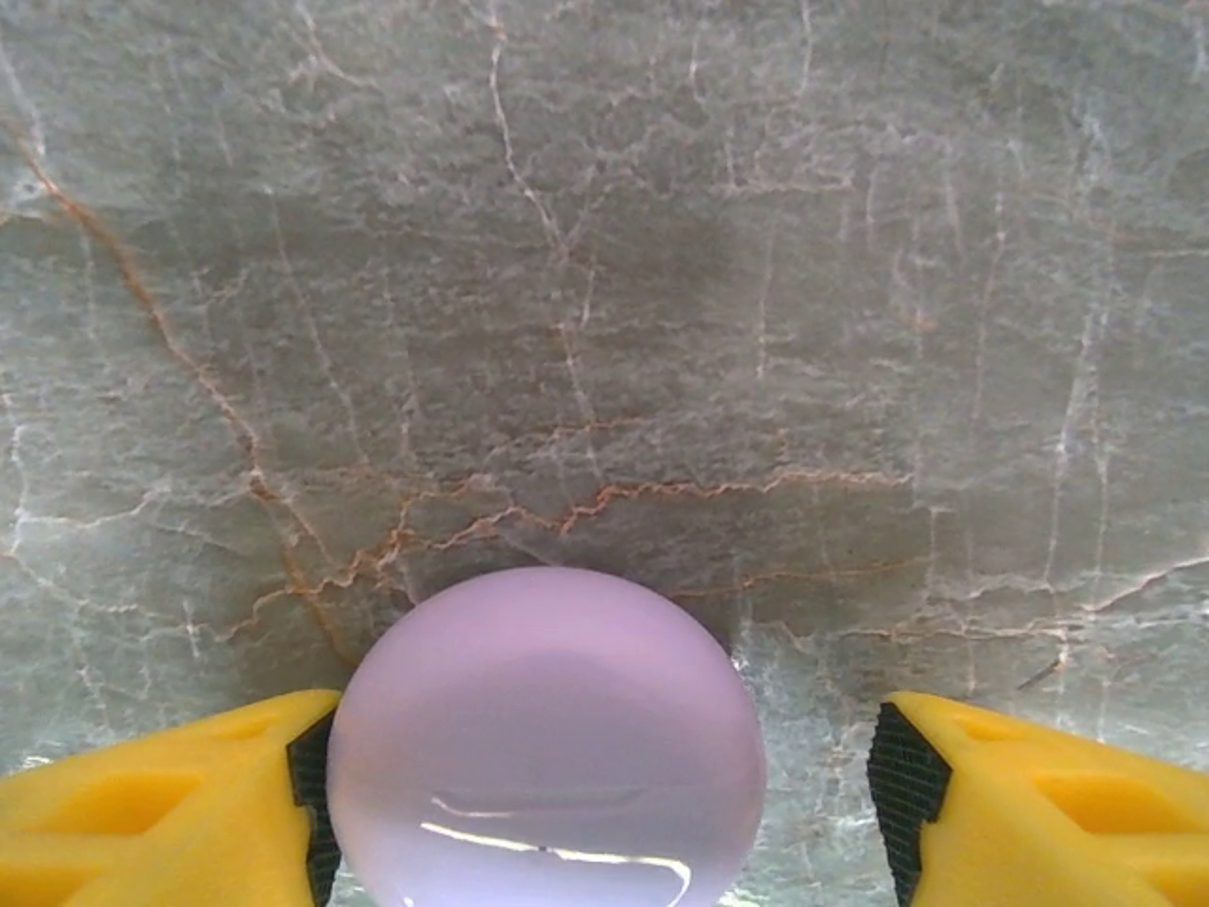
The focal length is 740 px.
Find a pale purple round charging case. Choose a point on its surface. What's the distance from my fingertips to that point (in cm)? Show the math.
Where the fingertips would meet: at (615, 725), depth: about 9.3 cm
Pale purple round charging case: at (548, 745), depth: about 7.5 cm
Forward = object depth - fingertip depth = 7.5 - 9.3 = -1.8 cm
Right of the fingertips: about -0.7 cm
Down from the fingertips: about -0.5 cm
Straight-line distance = sqrt(forward^2 + right^2 + down^2) = sqrt((-1.8)^2 + (-0.7)^2 + (-0.5)^2) = 2.0 cm
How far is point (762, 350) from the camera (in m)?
0.08
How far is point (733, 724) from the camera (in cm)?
7.9
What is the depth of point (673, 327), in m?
0.08
